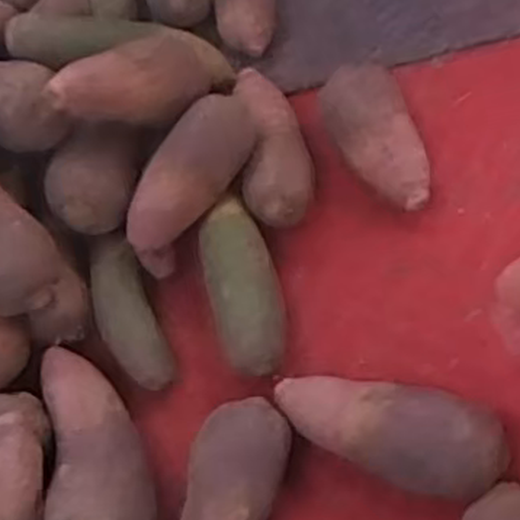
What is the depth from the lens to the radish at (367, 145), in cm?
75.1
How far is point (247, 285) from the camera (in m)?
0.681
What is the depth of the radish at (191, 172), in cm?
69.5
